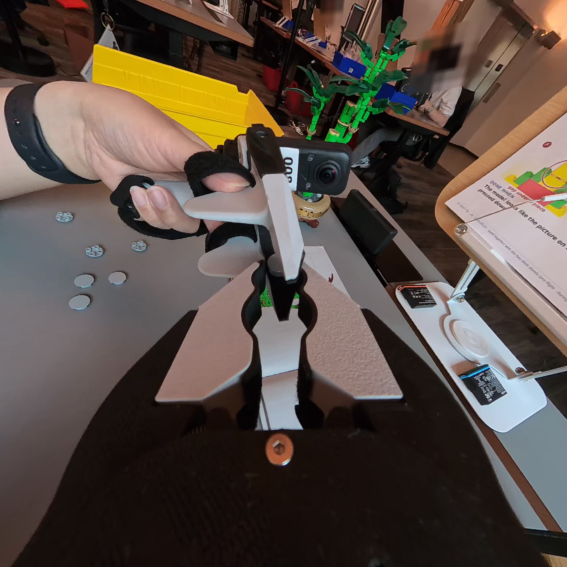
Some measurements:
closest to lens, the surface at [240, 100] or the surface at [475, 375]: The surface at [475, 375].
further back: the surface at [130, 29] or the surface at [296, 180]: The surface at [130, 29].
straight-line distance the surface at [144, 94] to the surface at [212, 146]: 21.7 centimeters.
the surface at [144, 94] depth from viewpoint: 46.3 centimeters.
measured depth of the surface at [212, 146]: 39.6 centimeters.
